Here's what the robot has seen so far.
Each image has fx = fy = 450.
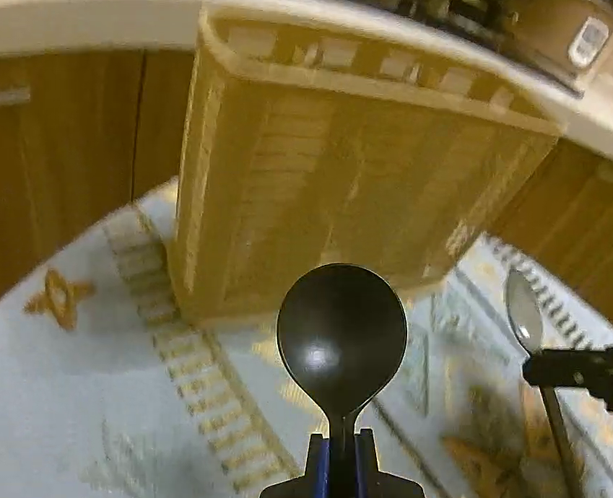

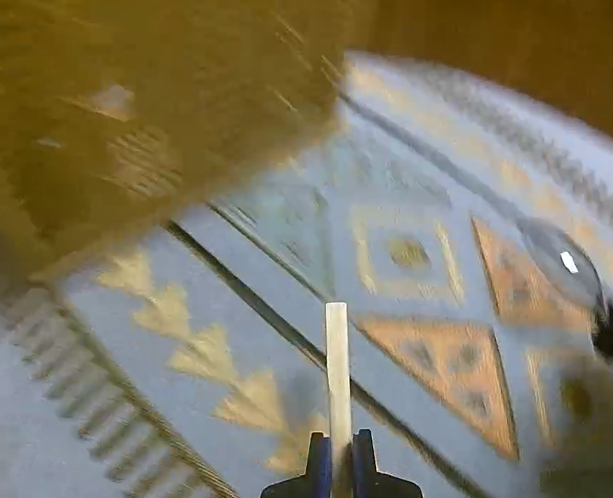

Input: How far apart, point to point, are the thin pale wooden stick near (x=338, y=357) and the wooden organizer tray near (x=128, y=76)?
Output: around 11.0 cm
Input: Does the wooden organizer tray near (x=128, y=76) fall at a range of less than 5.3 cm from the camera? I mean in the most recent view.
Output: nope
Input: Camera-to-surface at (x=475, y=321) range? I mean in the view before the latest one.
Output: around 29.4 cm
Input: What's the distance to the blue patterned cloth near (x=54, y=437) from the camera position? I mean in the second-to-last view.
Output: around 16.7 cm
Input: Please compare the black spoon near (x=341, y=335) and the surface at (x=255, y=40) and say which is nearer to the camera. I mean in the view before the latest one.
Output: the black spoon near (x=341, y=335)
